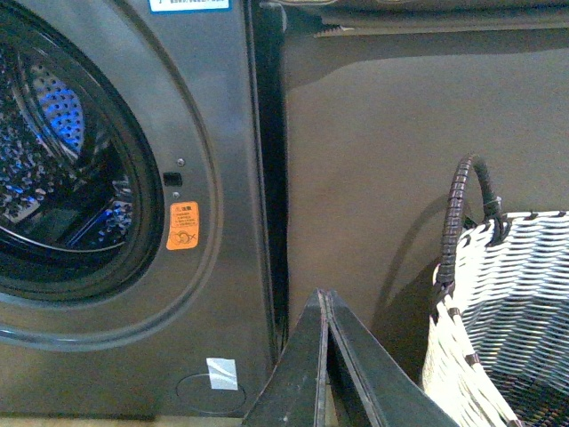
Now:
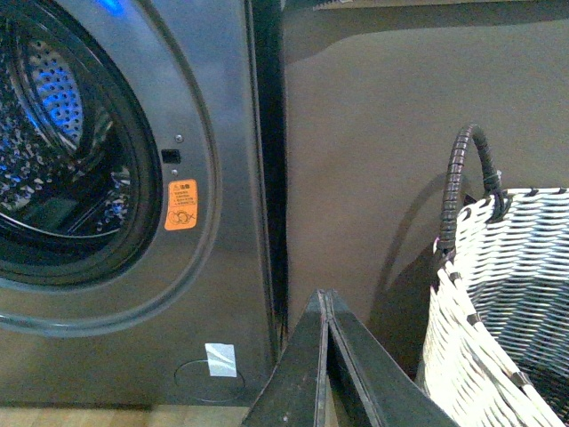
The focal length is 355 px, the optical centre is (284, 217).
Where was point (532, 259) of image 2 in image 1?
[531, 279]
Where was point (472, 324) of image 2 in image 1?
[470, 364]
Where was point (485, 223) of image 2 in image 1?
[485, 247]
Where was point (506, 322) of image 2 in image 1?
[505, 339]
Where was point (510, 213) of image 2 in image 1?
[510, 235]
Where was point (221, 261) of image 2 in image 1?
[222, 280]
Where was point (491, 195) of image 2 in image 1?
[490, 220]
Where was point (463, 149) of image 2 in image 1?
[463, 183]
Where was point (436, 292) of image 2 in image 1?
[435, 323]
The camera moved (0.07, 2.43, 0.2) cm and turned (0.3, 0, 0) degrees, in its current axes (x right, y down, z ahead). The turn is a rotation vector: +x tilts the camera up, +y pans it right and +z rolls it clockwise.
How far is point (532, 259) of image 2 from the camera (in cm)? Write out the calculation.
In image 1: (531, 279)
Lens distortion: small
Without the rotation = (531, 279) rotated by (-0.3, 0, 0) degrees = (531, 281)
Disparity in y = 281 − 259 = 22 px
Pixels from centre = 281 − 217 = 64 px
Depth = (focal length × move down − pixels from centre × move ahead) / disparity = (355 × 2.43 − 64 × 0.2) / 22 = (862.65 − 12.8) / 22 = 849.85 / 22 = 38.6 cm
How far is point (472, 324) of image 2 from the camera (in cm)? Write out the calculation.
In image 1: (470, 364)
Lens distortion: small
Without the rotation = (470, 364) rotated by (-0.3, 0, 0) degrees = (470, 366)
Disparity in y = 366 − 324 = 42 px
Pixels from centre = 366 − 217 = 149 px
Depth = (focal length × move down − pixels from centre × move ahead) / disparity = (355 × 2.43 − 149 × 0.2) / 42 = (862.65 − 29.8) / 42 = 832.85 / 42 = 19.8 cm
